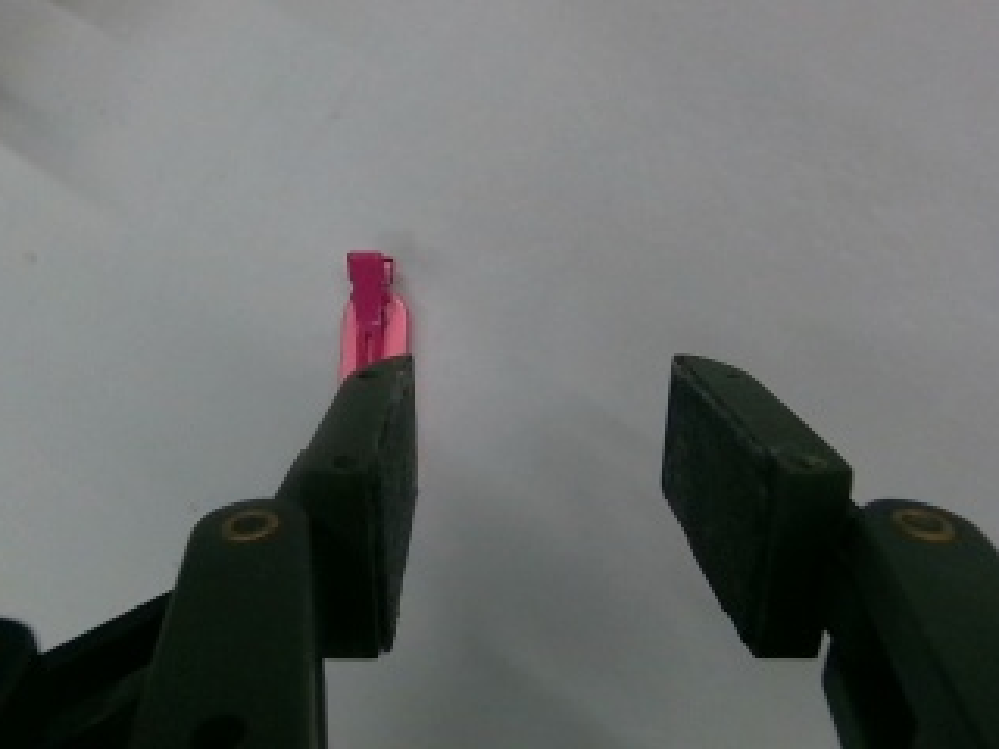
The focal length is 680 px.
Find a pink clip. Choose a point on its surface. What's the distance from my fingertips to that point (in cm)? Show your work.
Where the fingertips would meet: at (542, 413), depth ~ 11.2 cm
Pink clip: at (376, 310), depth ~ 14.5 cm
Forward = object depth - fingertip depth = 14.5 - 11.2 = 3.3 cm
Right of the fingertips ~ -3.3 cm
Down from the fingertips ~ -2.0 cm
Distance = sqrt(forward**2 + right**2 + down**2) = sqrt(3.3**2 + (-3.3)**2 + (-2.0)**2) = 5.1 cm
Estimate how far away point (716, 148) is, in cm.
14.8
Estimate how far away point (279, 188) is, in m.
0.16
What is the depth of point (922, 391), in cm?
13.8
